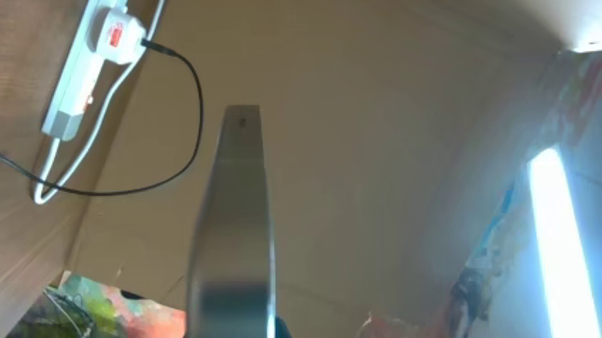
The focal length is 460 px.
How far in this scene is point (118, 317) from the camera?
2.009 metres

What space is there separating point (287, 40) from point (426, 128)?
1.078 feet

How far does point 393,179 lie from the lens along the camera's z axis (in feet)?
3.147

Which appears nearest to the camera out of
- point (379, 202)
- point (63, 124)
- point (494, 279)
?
point (63, 124)

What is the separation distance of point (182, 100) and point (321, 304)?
517mm

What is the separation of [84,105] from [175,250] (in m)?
0.484

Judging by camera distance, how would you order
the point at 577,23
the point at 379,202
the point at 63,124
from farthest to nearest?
1. the point at 379,202
2. the point at 577,23
3. the point at 63,124

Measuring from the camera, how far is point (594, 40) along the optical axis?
0.879m

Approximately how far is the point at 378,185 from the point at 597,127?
2.157 meters

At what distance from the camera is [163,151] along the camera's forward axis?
84.7 centimetres

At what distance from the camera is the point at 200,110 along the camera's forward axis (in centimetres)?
83.2

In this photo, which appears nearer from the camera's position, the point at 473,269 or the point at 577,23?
the point at 577,23

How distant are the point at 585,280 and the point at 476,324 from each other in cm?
105.6

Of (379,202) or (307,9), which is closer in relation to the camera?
(307,9)

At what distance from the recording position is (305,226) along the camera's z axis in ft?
3.086

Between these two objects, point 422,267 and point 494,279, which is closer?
point 422,267

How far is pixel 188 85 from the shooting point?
83.3 centimetres

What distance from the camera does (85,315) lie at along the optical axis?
6.459 ft

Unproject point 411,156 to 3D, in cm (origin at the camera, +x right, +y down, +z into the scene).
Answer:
(21.6, -2.4, 95.7)

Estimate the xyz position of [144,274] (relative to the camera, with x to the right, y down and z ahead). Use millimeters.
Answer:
(-317, 214, 895)

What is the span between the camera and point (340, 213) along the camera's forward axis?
950 mm

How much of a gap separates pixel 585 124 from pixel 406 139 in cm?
215.2

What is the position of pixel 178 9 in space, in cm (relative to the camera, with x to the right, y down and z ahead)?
(-21.7, -28.2, 79.4)
